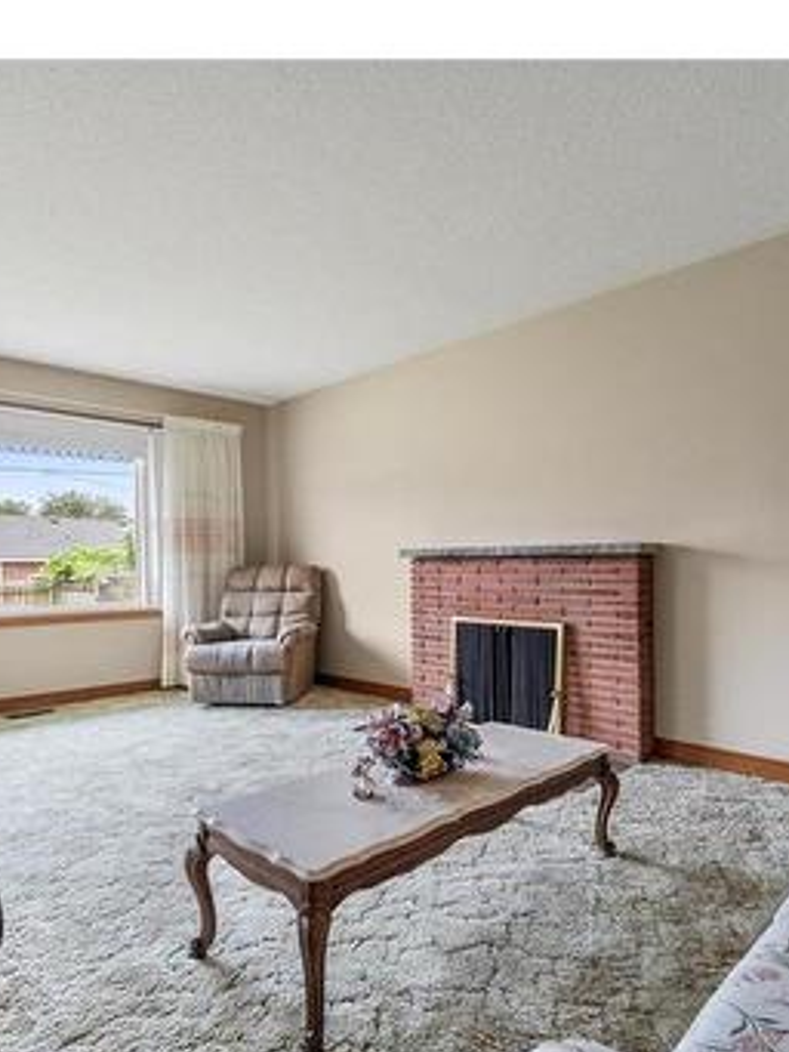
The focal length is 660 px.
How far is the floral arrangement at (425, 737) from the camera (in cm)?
186.9
